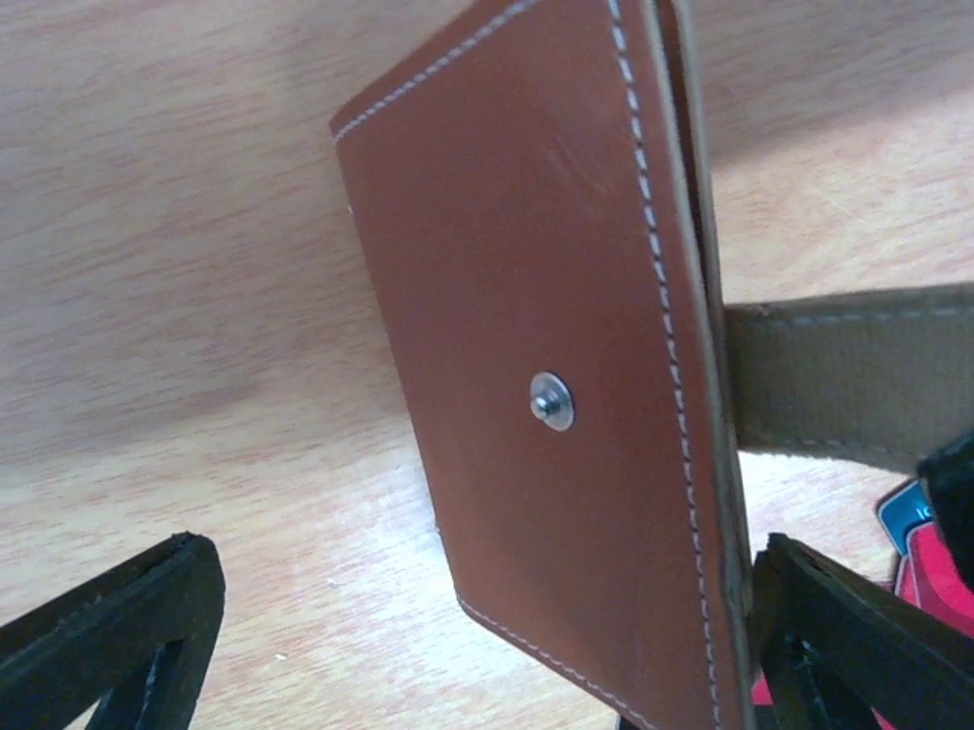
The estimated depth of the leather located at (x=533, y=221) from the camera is 0.08 m.
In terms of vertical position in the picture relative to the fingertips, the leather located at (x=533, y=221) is further up.
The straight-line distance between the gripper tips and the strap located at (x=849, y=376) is 0.06 m.
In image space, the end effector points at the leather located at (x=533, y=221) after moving up.
